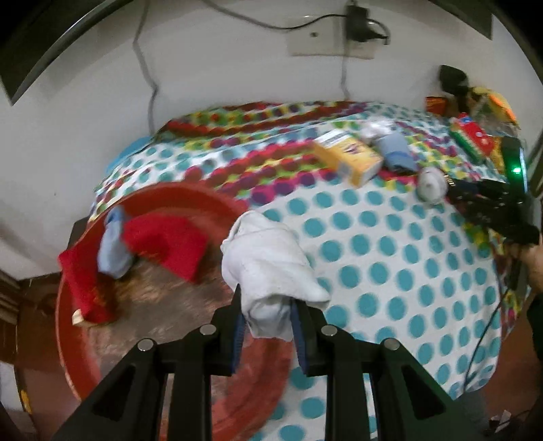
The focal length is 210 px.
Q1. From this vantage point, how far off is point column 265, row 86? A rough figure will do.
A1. 0.32 metres.

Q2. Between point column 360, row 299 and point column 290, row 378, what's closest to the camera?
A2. Point column 290, row 378.

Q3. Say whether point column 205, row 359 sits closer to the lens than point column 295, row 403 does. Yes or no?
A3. Yes.

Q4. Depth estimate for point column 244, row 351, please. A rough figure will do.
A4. 0.17 metres.

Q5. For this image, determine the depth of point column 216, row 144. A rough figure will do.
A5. 0.32 metres.

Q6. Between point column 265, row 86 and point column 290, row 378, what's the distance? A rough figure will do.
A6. 0.44 metres.

